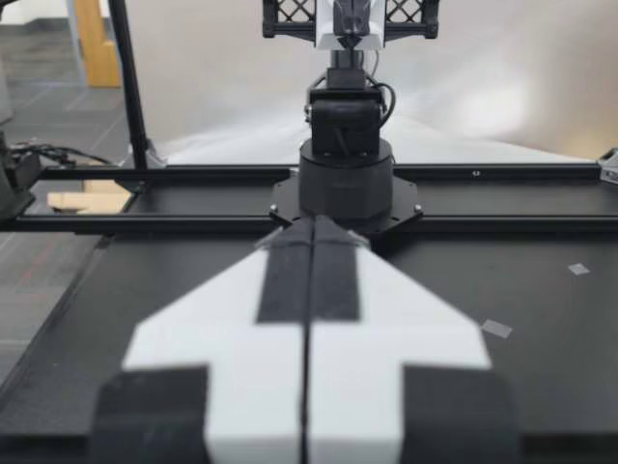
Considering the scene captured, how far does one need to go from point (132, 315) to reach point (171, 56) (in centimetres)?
48.3

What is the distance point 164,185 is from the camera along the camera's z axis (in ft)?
3.320

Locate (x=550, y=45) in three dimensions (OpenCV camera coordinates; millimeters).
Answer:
(396, -316, 994)

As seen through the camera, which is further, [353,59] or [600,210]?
[600,210]

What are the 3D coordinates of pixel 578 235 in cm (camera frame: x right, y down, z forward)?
(36.7, -0.8, 82.7)

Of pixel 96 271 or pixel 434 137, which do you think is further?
pixel 434 137

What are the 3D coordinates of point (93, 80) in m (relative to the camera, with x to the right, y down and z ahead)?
(-1.236, -0.931, 3.568)

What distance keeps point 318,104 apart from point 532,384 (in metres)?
0.362

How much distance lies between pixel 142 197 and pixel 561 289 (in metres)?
0.620

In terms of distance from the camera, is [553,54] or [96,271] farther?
[553,54]

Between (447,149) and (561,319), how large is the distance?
474mm

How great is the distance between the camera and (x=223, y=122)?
1.043 m

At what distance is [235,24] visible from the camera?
0.960m

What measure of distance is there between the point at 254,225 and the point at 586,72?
61.3 cm

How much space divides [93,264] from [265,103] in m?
0.408

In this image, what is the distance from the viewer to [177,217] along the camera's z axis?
33.61 inches

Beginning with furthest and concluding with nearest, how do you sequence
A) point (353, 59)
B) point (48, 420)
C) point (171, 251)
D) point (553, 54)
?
point (553, 54)
point (171, 251)
point (353, 59)
point (48, 420)

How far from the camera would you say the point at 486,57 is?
1014 millimetres

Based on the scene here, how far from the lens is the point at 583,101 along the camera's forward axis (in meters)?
1.033

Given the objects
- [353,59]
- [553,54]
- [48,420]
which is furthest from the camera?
[553,54]

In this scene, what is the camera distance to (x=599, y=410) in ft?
1.755

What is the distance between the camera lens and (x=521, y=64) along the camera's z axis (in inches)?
39.90

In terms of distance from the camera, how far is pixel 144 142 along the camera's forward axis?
3.289 ft
